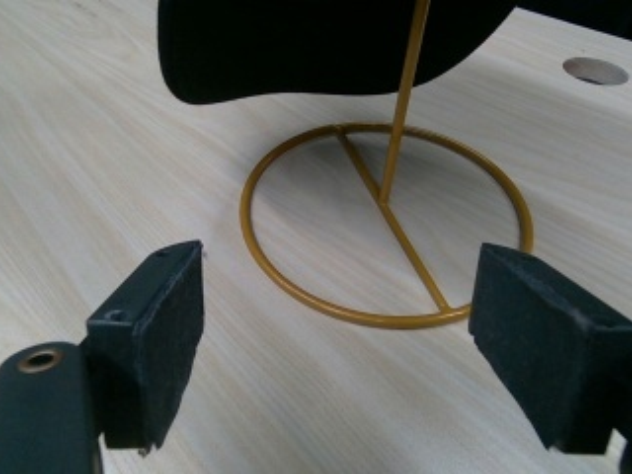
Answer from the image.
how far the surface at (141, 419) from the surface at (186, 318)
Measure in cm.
2.3 cm
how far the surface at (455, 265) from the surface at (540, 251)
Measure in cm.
4.9 cm
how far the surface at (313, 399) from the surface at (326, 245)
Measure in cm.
8.2 cm
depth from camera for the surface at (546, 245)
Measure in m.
0.234 m
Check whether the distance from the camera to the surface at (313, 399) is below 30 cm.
Yes
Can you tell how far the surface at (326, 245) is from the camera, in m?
0.227 m
